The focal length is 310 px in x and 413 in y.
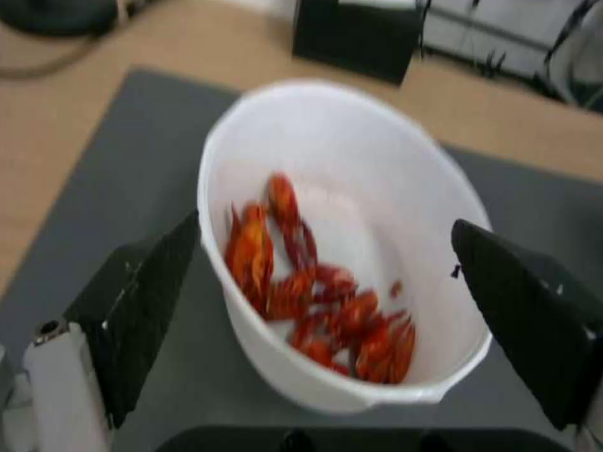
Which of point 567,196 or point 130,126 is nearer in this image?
point 130,126

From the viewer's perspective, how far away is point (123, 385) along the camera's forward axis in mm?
80

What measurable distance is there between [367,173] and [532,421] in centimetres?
22.9

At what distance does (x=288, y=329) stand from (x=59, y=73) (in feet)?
1.213

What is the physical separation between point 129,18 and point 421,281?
50.2 cm

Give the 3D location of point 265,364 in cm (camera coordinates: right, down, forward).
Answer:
(-2.4, 7.3, 21.4)

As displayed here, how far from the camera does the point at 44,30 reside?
15.38 inches

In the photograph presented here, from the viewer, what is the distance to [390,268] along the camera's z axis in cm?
31.8

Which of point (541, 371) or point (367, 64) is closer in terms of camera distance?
point (541, 371)

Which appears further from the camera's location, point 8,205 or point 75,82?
point 75,82

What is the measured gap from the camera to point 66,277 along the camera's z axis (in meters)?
0.247

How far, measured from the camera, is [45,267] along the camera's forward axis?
9.75 inches

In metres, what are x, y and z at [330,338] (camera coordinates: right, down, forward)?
(0.025, 0.070, 0.253)

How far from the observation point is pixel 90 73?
0.384 meters

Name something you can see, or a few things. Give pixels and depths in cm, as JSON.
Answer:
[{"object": "bowl", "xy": [351, 154], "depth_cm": 31.5}, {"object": "shells", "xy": [313, 295], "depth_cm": 27.6}]

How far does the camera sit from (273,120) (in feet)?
0.942

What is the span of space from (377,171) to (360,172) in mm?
17

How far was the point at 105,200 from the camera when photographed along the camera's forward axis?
0.293m
